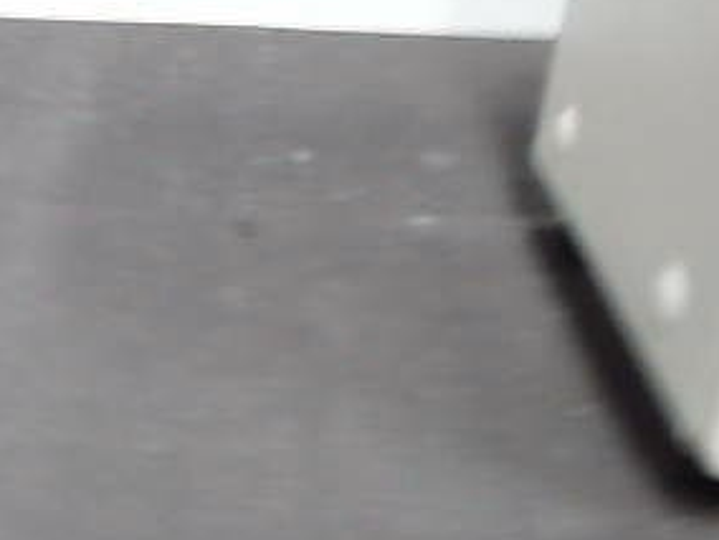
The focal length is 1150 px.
[request] For the spot at pixel <373, 477> and the spot at pixel <608, 74>, which is farther from the camera?
[reply] The spot at pixel <608, 74> is further away.
[request] Between the spot at pixel <525, 518> and the spot at pixel <535, 79>, what's closest to the camera?
[reply] The nearer one is the spot at pixel <525, 518>.
[request] If I'm looking through this camera, how far away is the spot at pixel <505, 409>?
[reply] About 38.1 centimeters from the camera.
[request] Determine whether the spot at pixel <573, 379> is located at a distance greater than 98 centimeters from the camera. Return a boolean.
[reply] False
[request] How far does the camera sit from the spot at pixel <700, 160>?
[reply] Roughly 32.9 centimeters from the viewpoint.
[request] What's the straight distance from the spot at pixel <373, 477> over to the spot at pixel <535, 79>?
[reply] Best guess: 38.5 centimeters.
